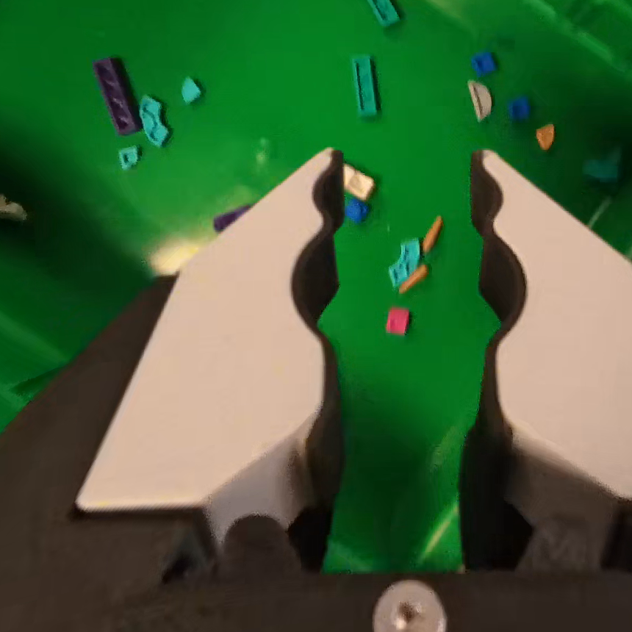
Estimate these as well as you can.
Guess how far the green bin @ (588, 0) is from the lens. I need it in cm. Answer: about 15.6 cm
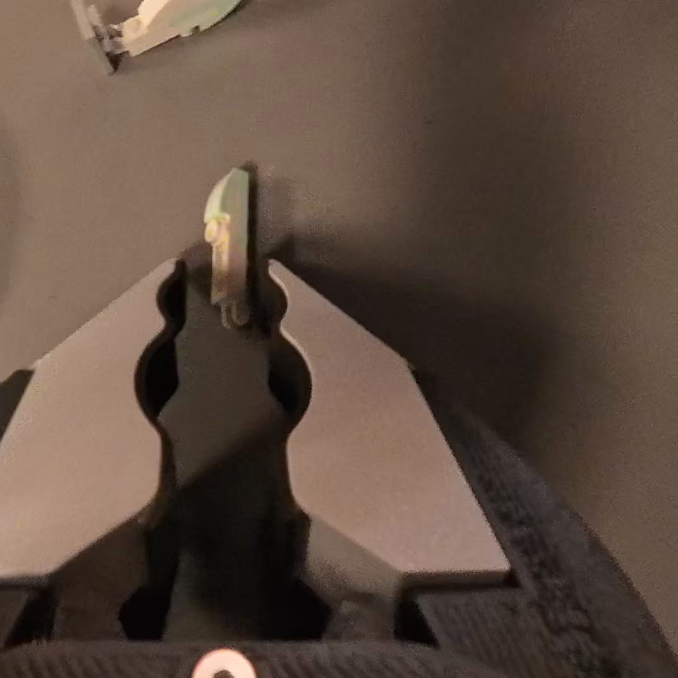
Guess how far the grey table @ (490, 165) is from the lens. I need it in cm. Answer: about 17.4 cm
